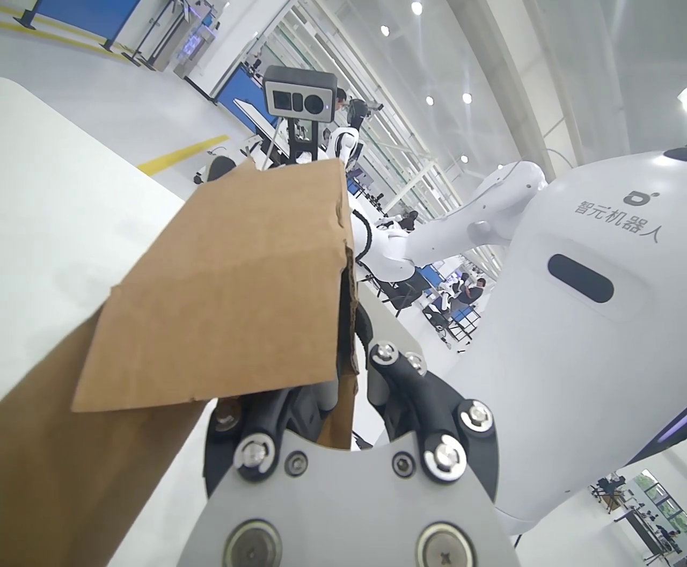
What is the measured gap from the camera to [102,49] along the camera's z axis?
257.3 centimetres

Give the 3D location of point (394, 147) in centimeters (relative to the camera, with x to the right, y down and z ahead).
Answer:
(100.2, -306.9, 572.5)

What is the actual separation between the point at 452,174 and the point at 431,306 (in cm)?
315.2

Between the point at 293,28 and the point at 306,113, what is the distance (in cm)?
673.3

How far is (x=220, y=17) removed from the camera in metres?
3.839

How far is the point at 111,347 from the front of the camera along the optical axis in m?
0.071

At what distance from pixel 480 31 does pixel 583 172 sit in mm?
5298

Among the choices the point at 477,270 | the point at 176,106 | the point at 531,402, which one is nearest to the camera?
the point at 531,402

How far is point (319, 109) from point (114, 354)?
10.04 inches

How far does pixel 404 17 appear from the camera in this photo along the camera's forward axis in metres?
4.010

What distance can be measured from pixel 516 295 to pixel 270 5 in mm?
5903

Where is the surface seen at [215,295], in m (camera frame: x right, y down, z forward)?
(-0.041, 0.004, 0.078)

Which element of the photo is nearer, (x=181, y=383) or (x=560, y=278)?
(x=181, y=383)

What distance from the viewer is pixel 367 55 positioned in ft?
16.145

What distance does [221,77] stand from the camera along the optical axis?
14.147 feet

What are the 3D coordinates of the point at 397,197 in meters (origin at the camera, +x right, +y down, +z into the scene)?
(1.081, -1.933, 5.778)

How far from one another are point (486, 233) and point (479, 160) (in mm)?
6193

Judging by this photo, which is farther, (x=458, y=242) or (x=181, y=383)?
(x=458, y=242)

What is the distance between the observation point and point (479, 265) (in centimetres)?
530.8

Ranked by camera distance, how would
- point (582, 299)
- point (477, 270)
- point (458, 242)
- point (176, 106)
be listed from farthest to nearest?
point (477, 270) → point (176, 106) → point (458, 242) → point (582, 299)

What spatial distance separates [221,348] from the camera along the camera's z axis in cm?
7.0

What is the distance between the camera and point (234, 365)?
0.067m

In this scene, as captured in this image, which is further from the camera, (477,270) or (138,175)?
(477,270)
